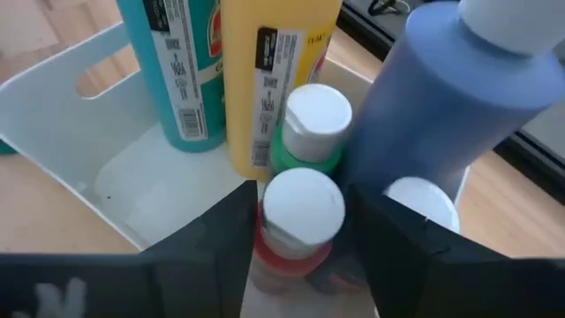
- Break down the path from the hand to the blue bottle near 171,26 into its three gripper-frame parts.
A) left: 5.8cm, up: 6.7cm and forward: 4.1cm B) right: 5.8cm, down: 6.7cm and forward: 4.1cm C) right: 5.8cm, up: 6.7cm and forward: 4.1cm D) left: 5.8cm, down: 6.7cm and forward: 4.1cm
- A)
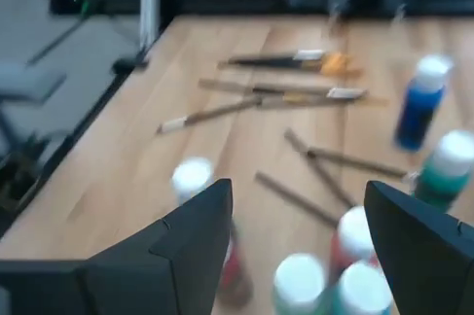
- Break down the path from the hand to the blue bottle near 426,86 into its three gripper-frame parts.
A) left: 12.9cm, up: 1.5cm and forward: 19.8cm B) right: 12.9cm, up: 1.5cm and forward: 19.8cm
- B)
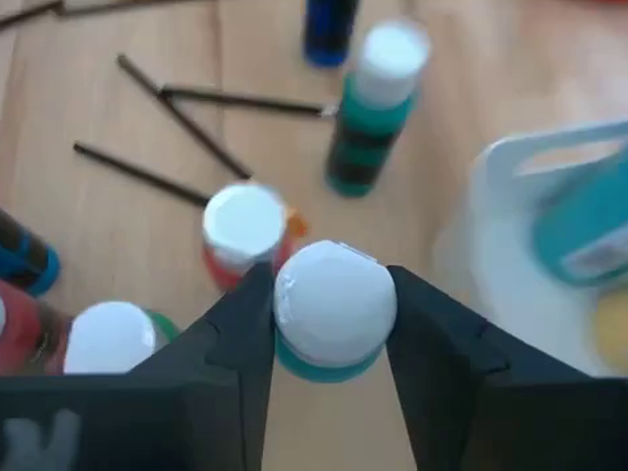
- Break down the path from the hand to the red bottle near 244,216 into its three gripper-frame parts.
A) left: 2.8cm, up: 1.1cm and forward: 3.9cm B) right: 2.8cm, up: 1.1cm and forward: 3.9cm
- A)
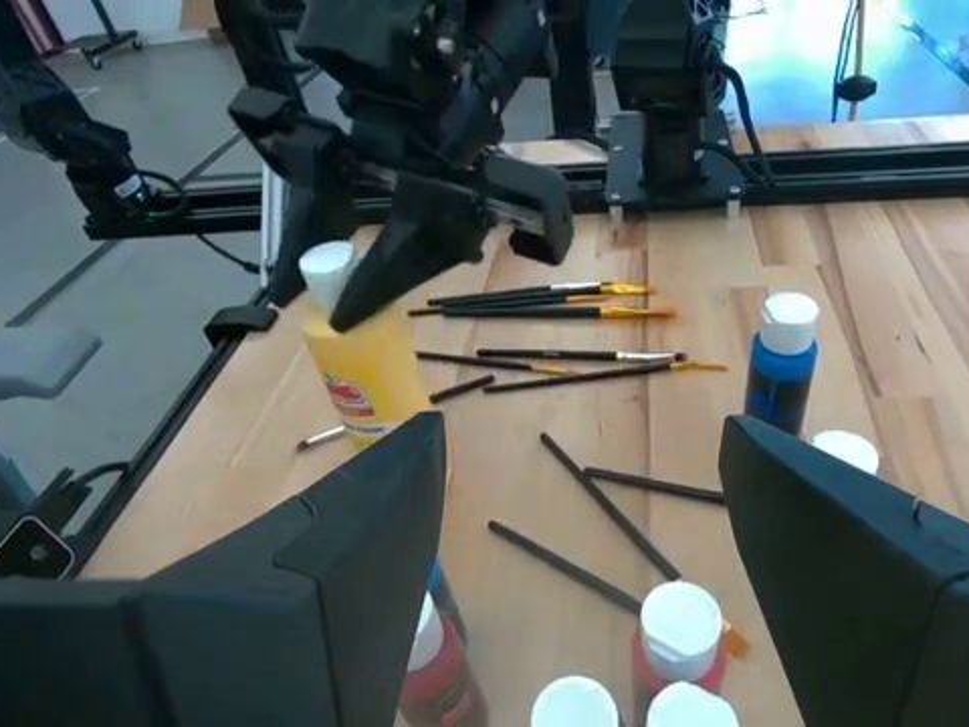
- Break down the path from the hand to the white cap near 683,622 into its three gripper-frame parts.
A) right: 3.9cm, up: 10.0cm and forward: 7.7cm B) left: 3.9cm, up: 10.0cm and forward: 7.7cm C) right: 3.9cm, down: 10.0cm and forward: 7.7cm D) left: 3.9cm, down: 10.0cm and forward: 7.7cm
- C)
